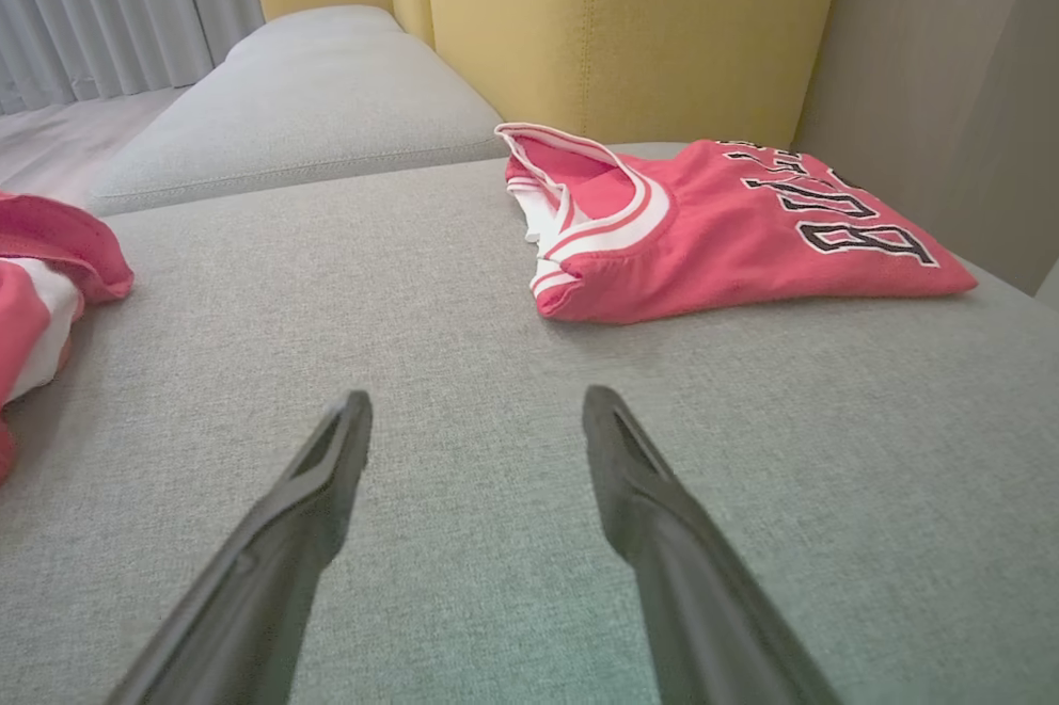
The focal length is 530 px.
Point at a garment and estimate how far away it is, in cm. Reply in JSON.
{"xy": [727, 226], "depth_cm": 25.4}
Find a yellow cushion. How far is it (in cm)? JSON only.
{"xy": [632, 39], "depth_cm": 54.5}
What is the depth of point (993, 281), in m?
0.273
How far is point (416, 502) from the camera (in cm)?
18.2
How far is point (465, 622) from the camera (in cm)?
15.6
